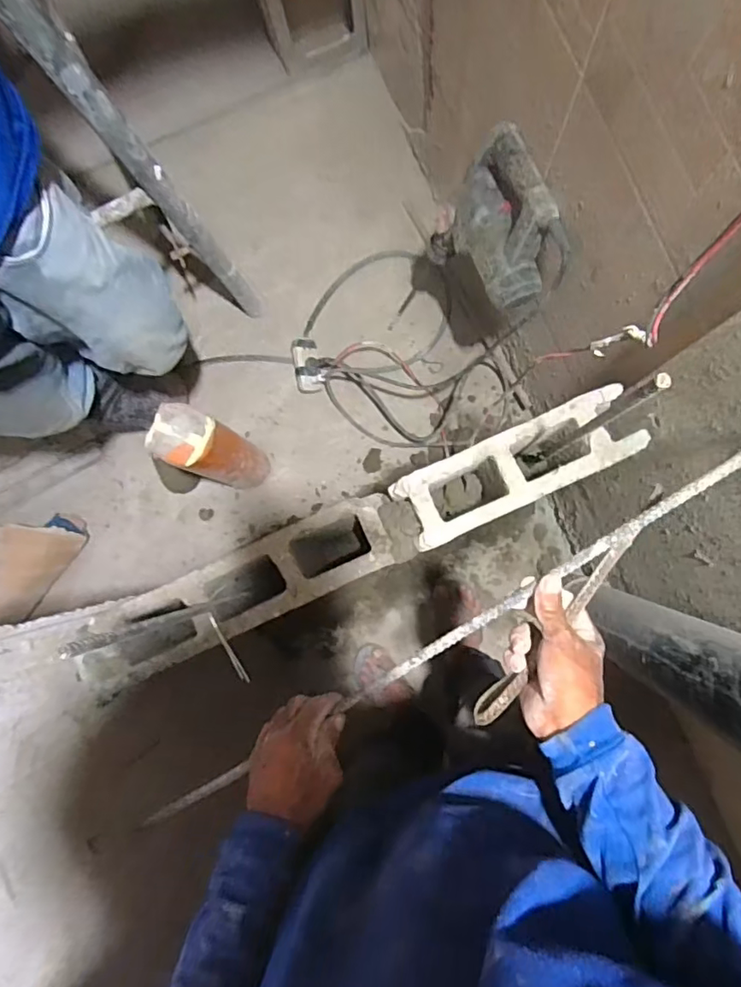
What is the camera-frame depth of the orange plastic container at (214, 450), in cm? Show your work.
Edge pixels: (152, 422), (268, 476)
Physical span across the line of sight ≈ 25.8 cm
Span in the image = √((268 - 152)² + (476 - 422)²) = 128 px
Focal length ≈ 560 px
Depth = focal length × physical span / span in the image = 560 × 25.8 / 128 = 112.9 cm
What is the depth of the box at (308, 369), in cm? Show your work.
Edge pixels: (304, 337), (314, 393)
Physical span across the line of sight ≈ 13.0 cm
Span in the image = √((314 - 304)² + (393 - 337)²) = 57 px
Depth = focal length × physical span / span in the image = 560 × 13.0 / 57 = 127.7 cm
